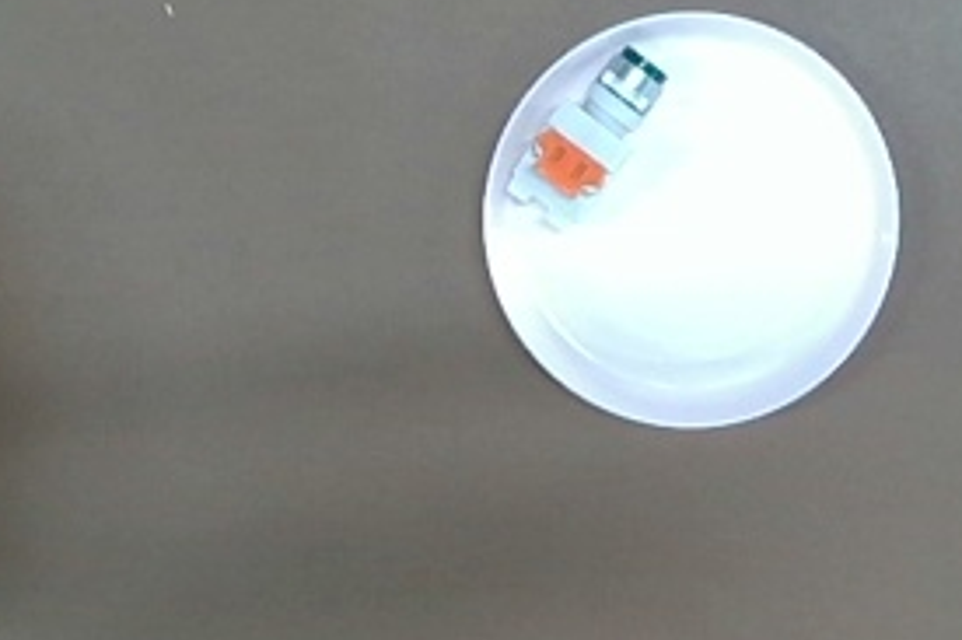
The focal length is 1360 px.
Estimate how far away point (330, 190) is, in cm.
62.5
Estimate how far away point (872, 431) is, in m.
0.63
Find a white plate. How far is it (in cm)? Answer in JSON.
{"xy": [711, 323], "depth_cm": 62.2}
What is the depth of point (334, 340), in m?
0.63
